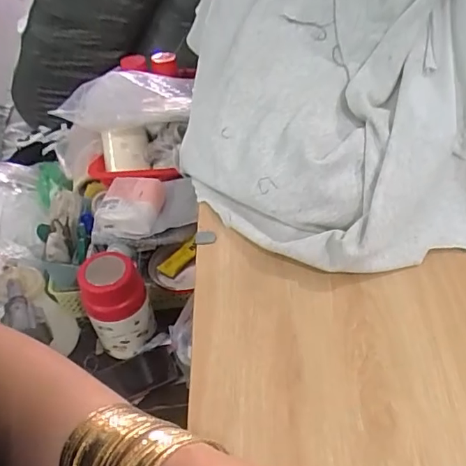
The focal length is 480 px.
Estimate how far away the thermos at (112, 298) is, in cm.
79.5
